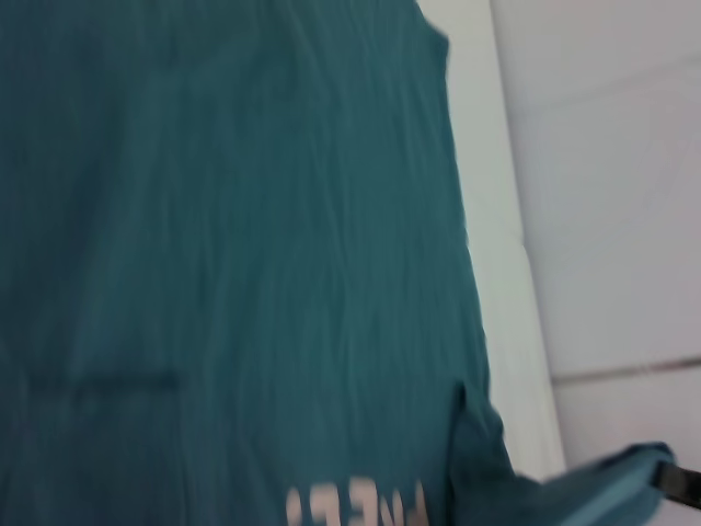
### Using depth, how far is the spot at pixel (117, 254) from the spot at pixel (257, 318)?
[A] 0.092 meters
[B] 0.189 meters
[A] 0.092 meters

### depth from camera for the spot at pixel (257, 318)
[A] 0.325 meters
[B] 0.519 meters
[A] 0.325 meters

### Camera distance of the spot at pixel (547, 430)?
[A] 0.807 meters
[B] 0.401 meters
[A] 0.807 meters

